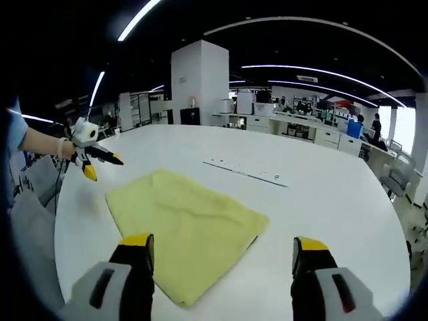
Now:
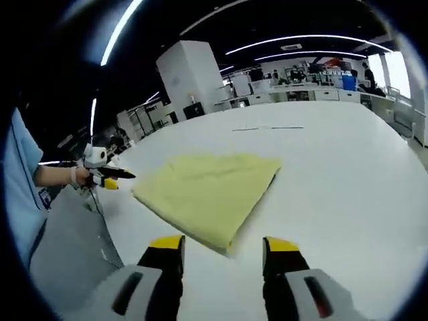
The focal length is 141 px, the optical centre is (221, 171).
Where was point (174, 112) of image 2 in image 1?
[171, 110]
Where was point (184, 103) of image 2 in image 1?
[183, 104]
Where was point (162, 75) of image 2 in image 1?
[172, 70]
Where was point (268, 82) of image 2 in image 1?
[273, 107]
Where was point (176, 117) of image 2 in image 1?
[172, 116]
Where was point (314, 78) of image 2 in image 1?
[320, 114]
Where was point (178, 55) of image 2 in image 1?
[194, 54]
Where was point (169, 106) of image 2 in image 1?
[169, 103]
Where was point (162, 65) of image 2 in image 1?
[175, 59]
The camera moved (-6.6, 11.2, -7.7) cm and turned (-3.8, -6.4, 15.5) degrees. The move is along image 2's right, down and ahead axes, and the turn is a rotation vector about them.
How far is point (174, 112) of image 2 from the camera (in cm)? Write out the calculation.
Match in image 1: (171, 110)
Lens distortion: too large to triangulate
Depth ≈ 319.7 cm
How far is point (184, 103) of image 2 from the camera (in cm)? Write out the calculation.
Match in image 1: (183, 104)
Lens distortion: too large to triangulate
Depth ≈ 285.3 cm
